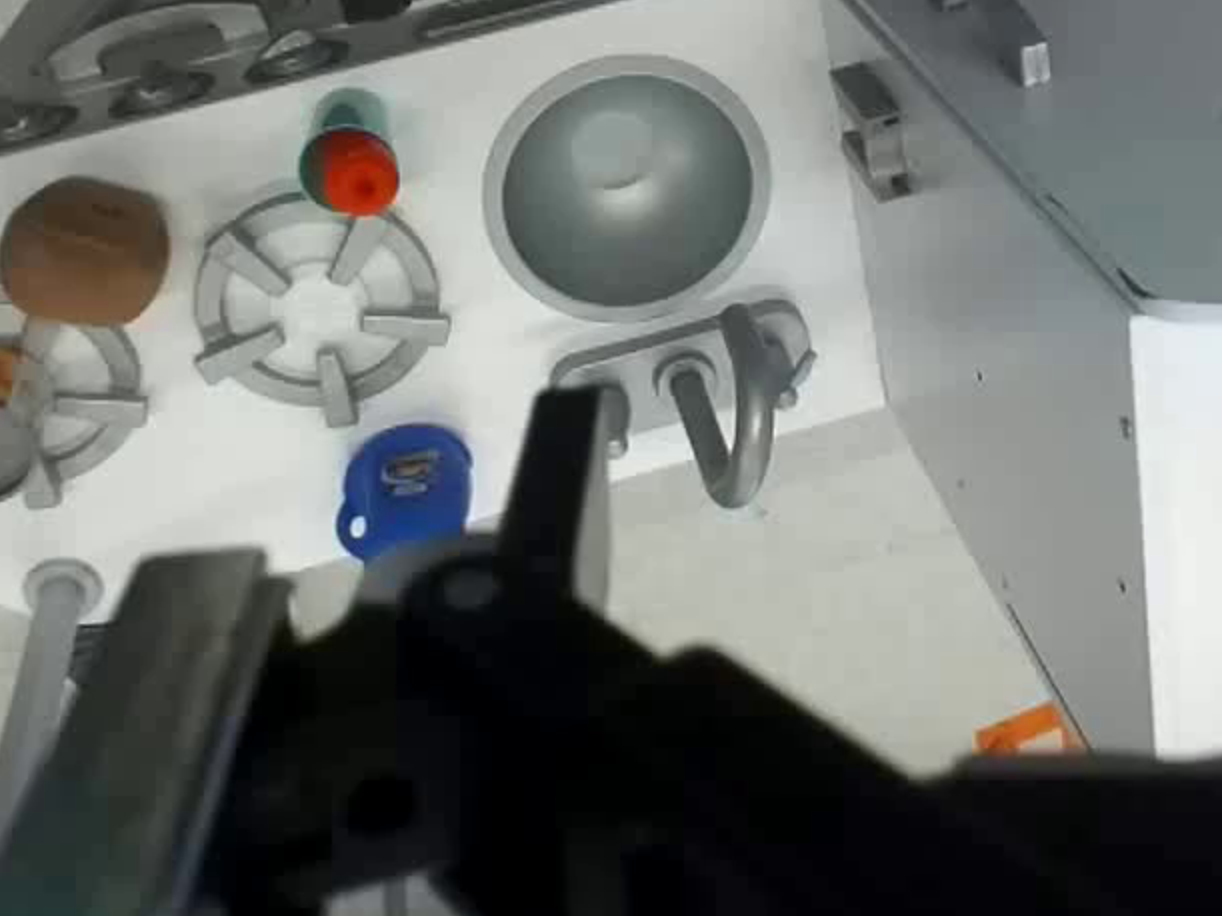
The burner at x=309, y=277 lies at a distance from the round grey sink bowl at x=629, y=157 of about nineteen centimetres.
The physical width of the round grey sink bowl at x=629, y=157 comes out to sixteen centimetres.
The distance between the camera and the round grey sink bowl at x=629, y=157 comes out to eighty-six centimetres.
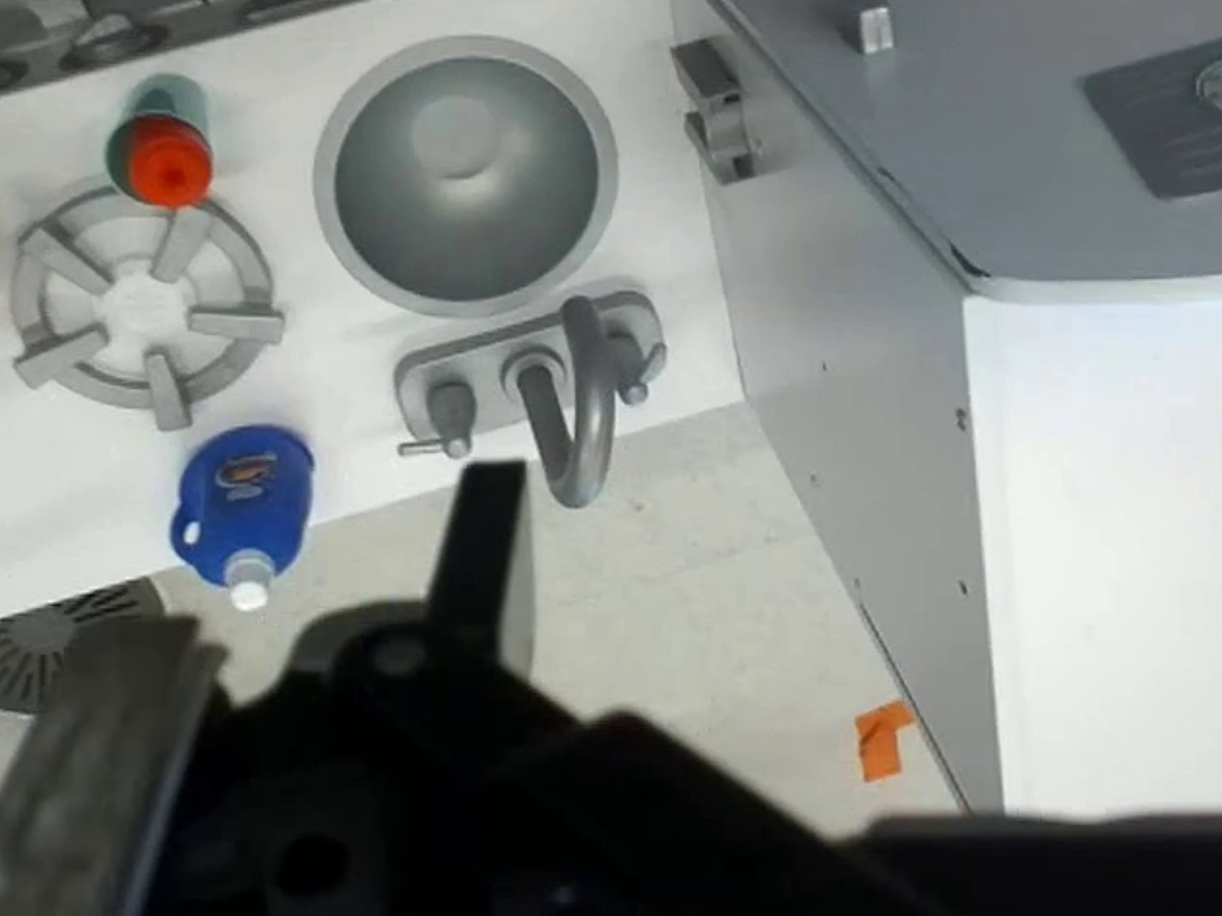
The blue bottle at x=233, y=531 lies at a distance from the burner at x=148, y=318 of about twelve centimetres.
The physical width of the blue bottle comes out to seven centimetres.
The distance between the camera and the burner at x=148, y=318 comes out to seventy-five centimetres.
